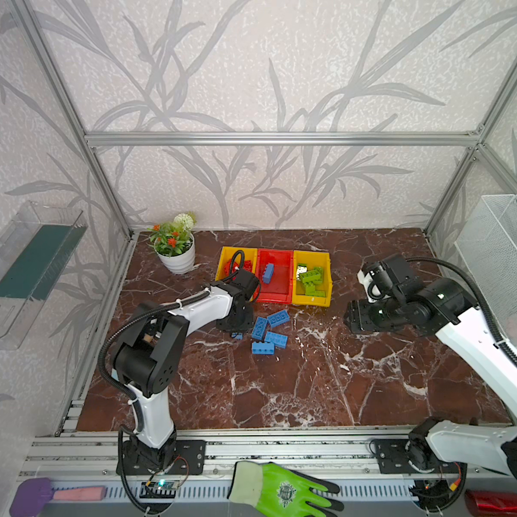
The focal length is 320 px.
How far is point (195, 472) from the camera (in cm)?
72.9
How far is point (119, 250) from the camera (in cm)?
122.8
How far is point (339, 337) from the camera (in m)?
0.952
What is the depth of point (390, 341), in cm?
95.0
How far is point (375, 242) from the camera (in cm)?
120.3
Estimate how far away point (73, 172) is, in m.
0.942
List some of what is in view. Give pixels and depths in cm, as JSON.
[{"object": "blue lego brick", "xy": [279, 340], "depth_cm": 93.3}, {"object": "green lego brick", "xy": [310, 291], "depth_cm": 102.8}, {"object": "blue lego brick", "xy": [279, 318], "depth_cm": 96.7}, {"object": "blue lego brick", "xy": [258, 348], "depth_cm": 90.4}, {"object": "green lego brick", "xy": [312, 278], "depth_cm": 104.3}, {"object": "potted plant white pot", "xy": [173, 242], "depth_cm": 98.6}]
